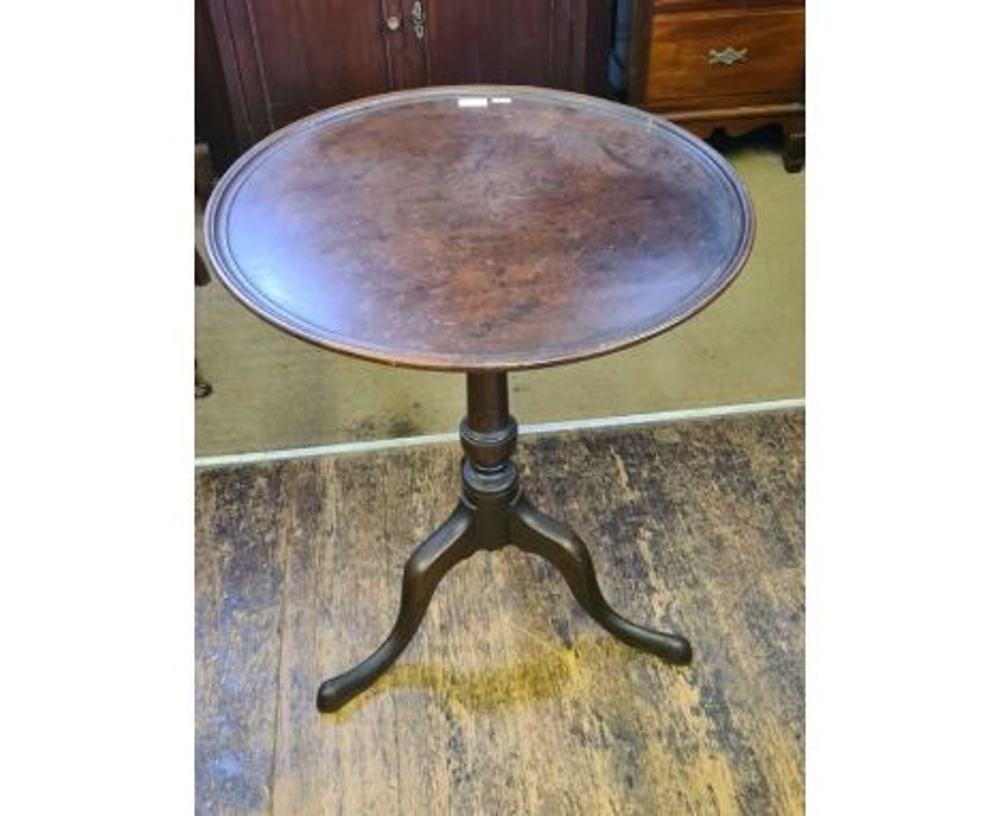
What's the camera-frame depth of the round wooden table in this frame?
1.65 m from the camera.
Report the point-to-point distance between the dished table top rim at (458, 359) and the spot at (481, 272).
The distance is about 0.15 m.
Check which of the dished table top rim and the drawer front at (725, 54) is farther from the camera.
That's the drawer front.
